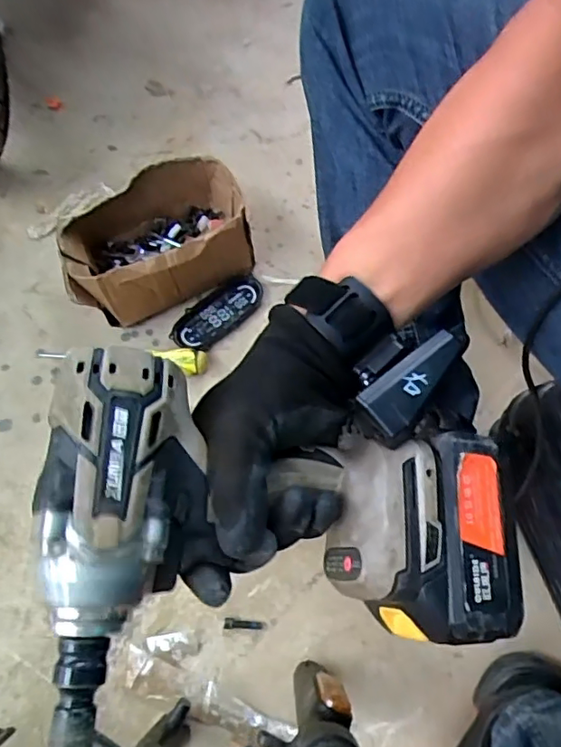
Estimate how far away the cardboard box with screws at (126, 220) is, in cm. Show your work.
Edge pixels: (63, 282), (242, 199)
Real span ≈ 24.4 cm
Span in pixels = √((242 - 63)² + (282 - 199)²) = 197 px
Focal length ≈ 560 px
Distance from the camera = focal length × real span / span in pixels = 560 × 24.4 / 197 = 69.4 cm
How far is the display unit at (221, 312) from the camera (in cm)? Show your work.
Edge pixels: (176, 346), (259, 282)
Real span ≈ 13.0 cm
Span in pixels = √((259 - 176)² + (346 - 282)²) = 105 px
Distance from the camera = focal length × real span / span in pixels = 560 × 13.0 / 105 = 69.3 cm
